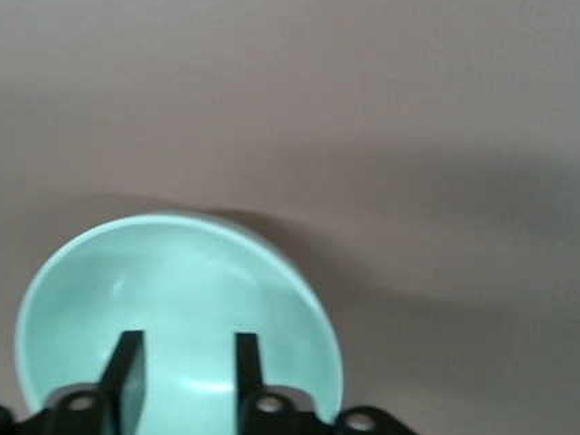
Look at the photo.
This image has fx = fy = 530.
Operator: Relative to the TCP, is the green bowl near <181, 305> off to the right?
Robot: no
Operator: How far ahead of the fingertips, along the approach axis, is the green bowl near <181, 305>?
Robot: 9 centimeters
